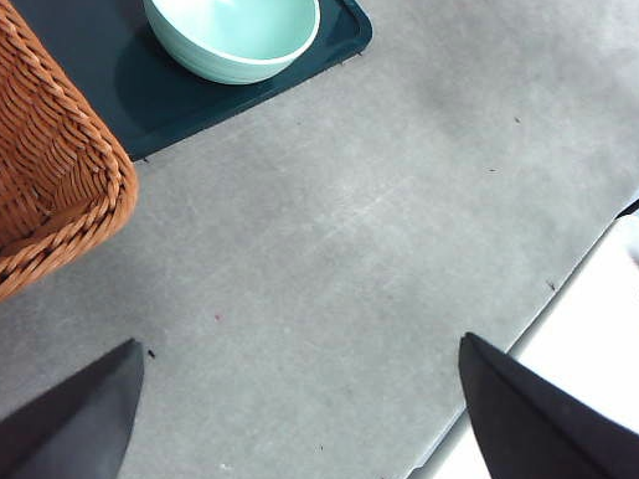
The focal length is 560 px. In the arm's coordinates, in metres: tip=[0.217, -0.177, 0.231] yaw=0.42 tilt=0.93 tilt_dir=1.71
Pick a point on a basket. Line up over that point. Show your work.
Basket: at (36, 179)
Where the gripper would land: (167, 462)
Offset right in the picture ~ -0.092 m
Offset up in the picture ~ 0.137 m
Picture right, in the arm's axes = (cos(yaw), sin(yaw)) = (cos(0.42), sin(0.42)) = (0.913, 0.408)
Picture up, in the arm's axes = (-sin(yaw), cos(yaw)) = (-0.408, 0.913)
Move = offset right * picture right + offset up * picture up = -0.092 * (0.913, 0.408) + 0.137 * (-0.408, 0.913) = (-0.140, 0.088) m
Target = tip + move = (0.217, -0.177) + (-0.140, 0.088) = (0.077, -0.089) m
Length of the move = sqrt((-0.140)**2 + 0.088**2) = 0.165 m
Lined up already (within 0.02 m)? 0.165 >= 0.02, so no
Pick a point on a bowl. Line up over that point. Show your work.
Bowl: at (232, 4)
Where the gripper would land: (167, 462)
Offset right in the picture ~ 0.006 m
Offset up in the picture ~ 0.318 m
Picture right, in the arm's axes = (cos(yaw), sin(yaw)) = (cos(0.42), sin(0.42)) = (0.913, 0.408)
Picture up, in the arm's axes = (-sin(yaw), cos(yaw)) = (-0.408, 0.913)
Move = offset right * picture right + offset up * picture up = 0.006 * (0.913, 0.408) + 0.318 * (-0.408, 0.913) = (-0.124, 0.293) m
Target = tip + move = (0.217, -0.177) + (-0.124, 0.293) = (0.093, 0.116) m
Length of the move = sqrt((-0.124)**2 + 0.293**2) = 0.318 m
Lined up already (within 0.02 m)? 0.318 >= 0.02, so no
